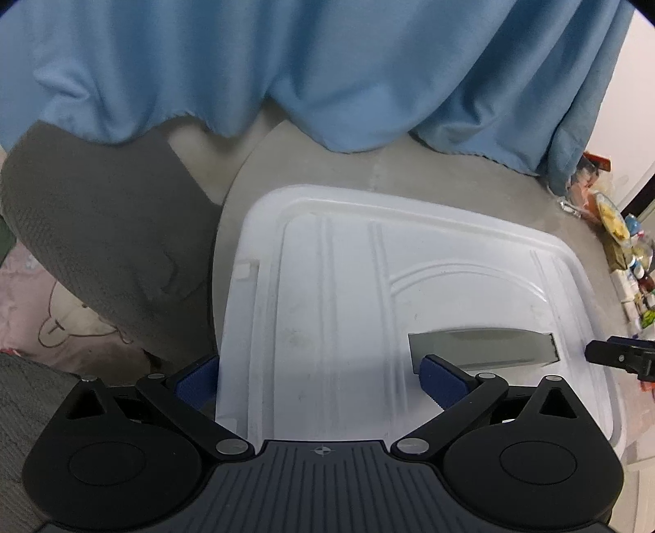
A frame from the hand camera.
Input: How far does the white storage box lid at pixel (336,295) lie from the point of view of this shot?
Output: Around 6.5 inches
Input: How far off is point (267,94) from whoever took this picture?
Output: Around 22.2 inches
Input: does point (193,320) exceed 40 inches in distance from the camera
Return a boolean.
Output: False
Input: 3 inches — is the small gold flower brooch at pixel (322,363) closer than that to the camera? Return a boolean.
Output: Small gold flower brooch not found
